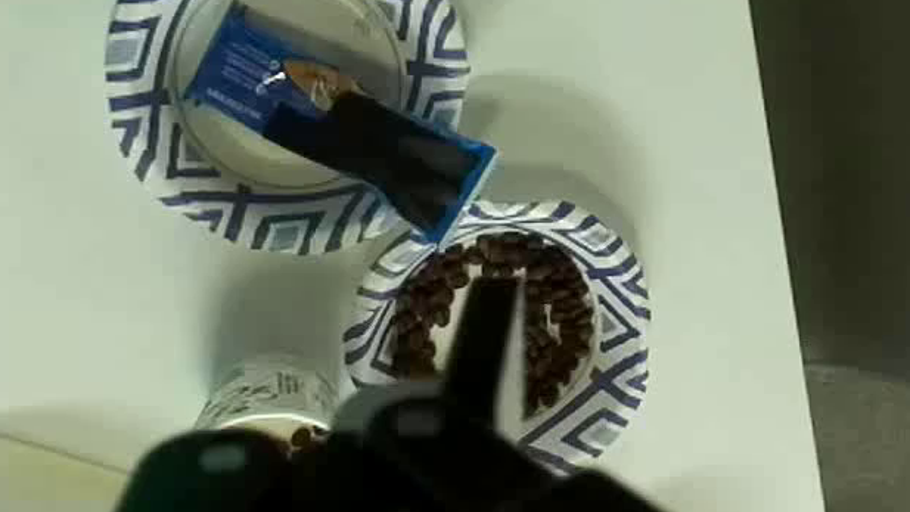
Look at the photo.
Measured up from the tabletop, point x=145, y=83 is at 1.8 cm.
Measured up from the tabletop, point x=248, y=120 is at 2.1 cm.
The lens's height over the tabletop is 51.2 cm.
